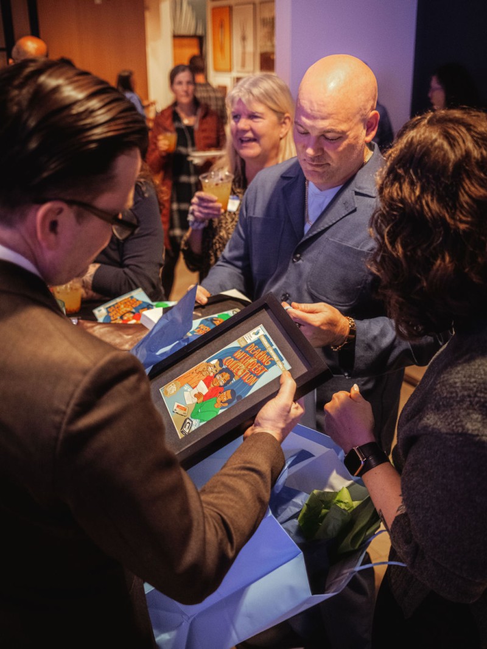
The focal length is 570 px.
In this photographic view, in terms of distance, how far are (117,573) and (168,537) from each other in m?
0.24

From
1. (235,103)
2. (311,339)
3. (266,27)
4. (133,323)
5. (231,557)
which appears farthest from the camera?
(266,27)

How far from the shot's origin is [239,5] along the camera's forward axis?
6.74 m

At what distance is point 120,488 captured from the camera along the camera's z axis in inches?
28.8

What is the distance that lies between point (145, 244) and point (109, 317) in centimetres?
60

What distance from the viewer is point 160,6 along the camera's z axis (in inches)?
314

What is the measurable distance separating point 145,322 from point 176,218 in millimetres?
2848

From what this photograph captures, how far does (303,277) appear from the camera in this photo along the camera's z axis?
1910mm

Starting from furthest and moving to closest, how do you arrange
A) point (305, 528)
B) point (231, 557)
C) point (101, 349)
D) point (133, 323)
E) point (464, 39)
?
point (464, 39)
point (133, 323)
point (305, 528)
point (231, 557)
point (101, 349)

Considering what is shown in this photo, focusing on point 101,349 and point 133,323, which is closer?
point 101,349

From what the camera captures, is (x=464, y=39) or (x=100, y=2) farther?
(x=100, y=2)

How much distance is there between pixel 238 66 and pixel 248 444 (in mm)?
6899

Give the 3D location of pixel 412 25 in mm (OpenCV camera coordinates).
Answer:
(940, -1665, 3172)

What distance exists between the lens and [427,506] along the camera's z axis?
0.96m

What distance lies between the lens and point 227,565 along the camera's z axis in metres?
0.88

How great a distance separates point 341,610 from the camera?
1.42 metres

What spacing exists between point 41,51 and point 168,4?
381cm

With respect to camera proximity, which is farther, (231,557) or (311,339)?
(311,339)

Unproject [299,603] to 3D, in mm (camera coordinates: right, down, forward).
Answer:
(108, 539, 1104)

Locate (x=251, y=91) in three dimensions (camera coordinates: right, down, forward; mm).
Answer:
(37, -1047, 2564)

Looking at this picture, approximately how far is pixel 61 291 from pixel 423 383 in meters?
1.53

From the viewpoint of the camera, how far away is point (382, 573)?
240 cm

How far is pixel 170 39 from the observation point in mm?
8078
